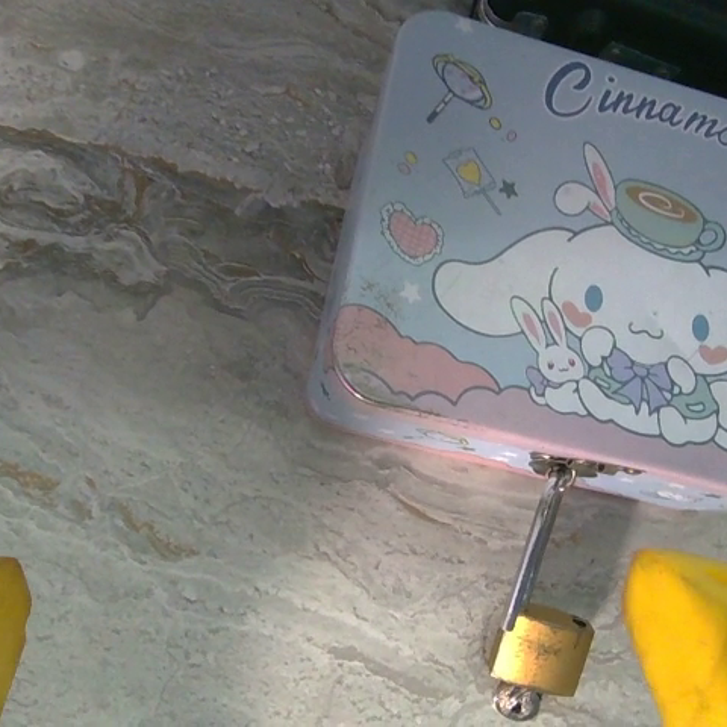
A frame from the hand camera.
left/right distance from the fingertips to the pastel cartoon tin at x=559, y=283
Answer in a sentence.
Laterally, the pastel cartoon tin at x=559, y=283 lies away from the gripper tips by 2.7 inches right.
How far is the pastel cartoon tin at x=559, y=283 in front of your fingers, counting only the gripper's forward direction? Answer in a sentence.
Along the gripper's pointing direction, the pastel cartoon tin at x=559, y=283 lies ahead of the fingertips by 3.8 inches.
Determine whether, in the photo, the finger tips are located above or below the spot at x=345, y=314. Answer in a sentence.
The finger tips appear below the spot at x=345, y=314 in the photo.
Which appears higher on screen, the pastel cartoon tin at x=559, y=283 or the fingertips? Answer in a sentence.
The pastel cartoon tin at x=559, y=283 is higher in the picture.
